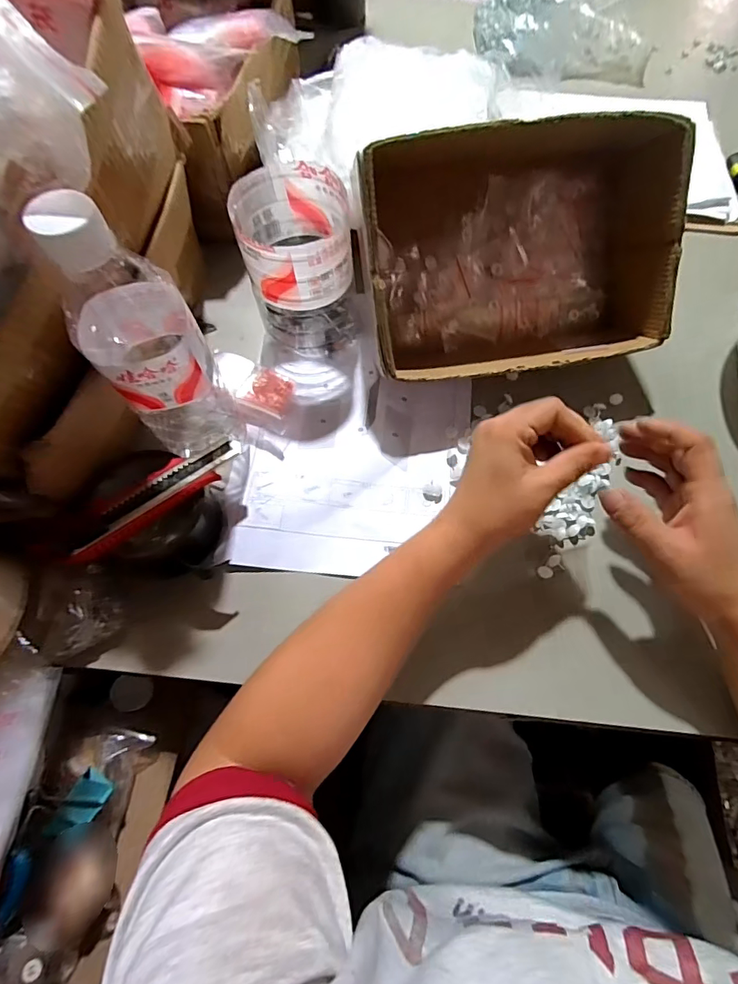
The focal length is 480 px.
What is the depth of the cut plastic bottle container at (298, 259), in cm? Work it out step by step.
Edge pixels: (286, 165), (305, 355)
True span ≈ 16.9 cm
Span in pixels = √((305 - 286)² + (355 - 165)²) = 191 px
Distance = focal length · true span / span in pixels = 480 · 16.9 / 191 = 42.5 cm
